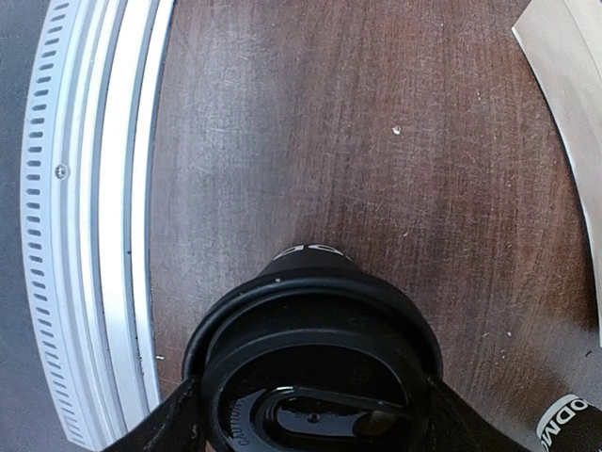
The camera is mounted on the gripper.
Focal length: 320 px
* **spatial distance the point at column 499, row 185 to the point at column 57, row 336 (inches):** 14.5
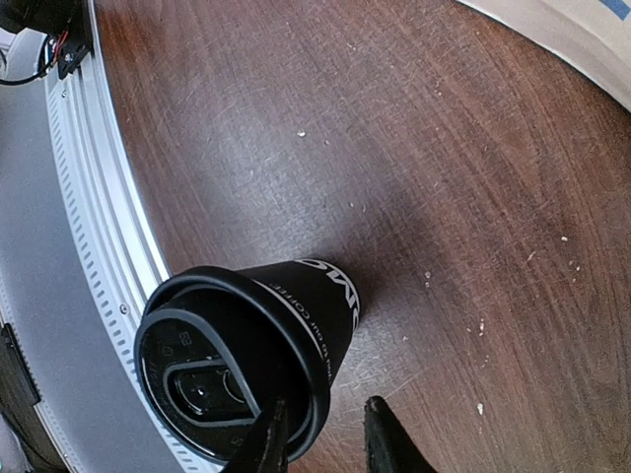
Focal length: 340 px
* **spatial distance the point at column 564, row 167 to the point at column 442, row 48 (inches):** 4.2
